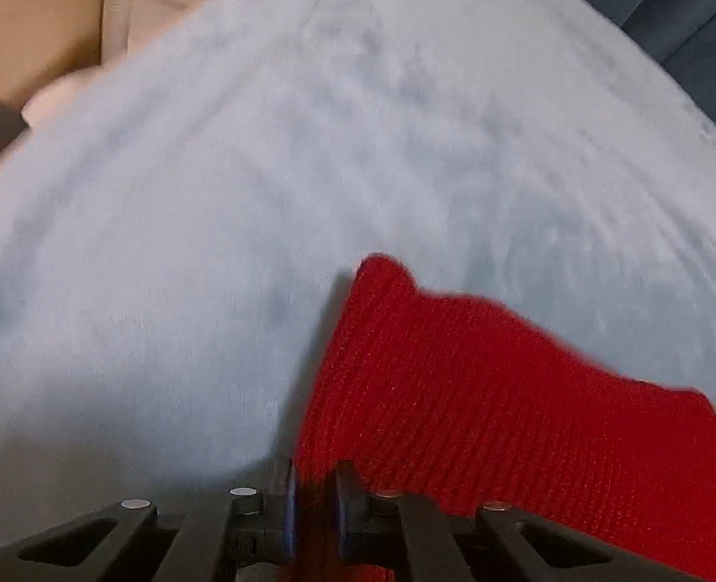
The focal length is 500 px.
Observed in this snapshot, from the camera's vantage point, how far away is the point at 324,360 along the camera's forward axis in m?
0.18

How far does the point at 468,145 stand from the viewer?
319 millimetres

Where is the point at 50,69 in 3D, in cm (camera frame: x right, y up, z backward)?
(-51.8, 40.7, -68.4)

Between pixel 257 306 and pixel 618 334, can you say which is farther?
pixel 618 334

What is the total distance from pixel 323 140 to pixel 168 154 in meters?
0.08

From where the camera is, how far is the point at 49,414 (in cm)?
14.1

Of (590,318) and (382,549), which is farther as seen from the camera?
(590,318)

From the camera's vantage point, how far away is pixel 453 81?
36.2 cm

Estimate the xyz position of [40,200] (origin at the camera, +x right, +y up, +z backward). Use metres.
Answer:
(-0.134, 0.043, -0.180)

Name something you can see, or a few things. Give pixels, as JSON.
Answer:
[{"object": "red knit garment", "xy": [498, 397]}]

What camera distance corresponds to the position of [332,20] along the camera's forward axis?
32.8 cm

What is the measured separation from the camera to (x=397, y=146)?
28.0 cm

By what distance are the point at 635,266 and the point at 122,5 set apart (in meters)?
0.67

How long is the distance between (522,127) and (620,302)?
0.16 m

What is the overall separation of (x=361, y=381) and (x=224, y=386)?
0.162 feet

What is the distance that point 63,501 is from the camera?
0.13 meters

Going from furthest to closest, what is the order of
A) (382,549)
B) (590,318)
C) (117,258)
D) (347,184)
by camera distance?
(590,318)
(347,184)
(117,258)
(382,549)

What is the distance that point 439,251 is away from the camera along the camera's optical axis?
0.829ft
